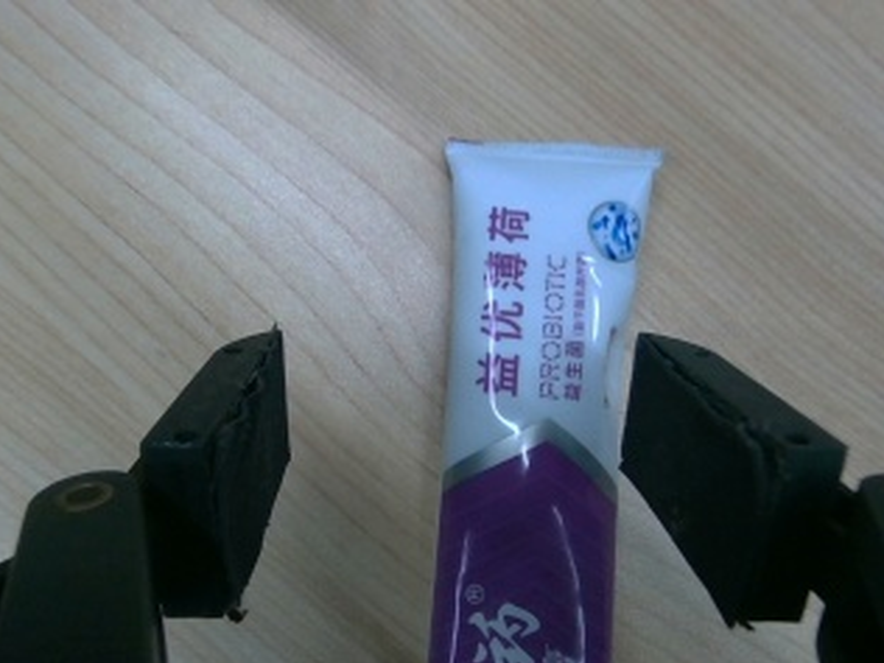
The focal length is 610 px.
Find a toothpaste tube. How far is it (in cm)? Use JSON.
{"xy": [552, 200], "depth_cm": 12.4}
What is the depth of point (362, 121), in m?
0.142
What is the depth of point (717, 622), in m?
0.128
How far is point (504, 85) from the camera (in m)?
0.143
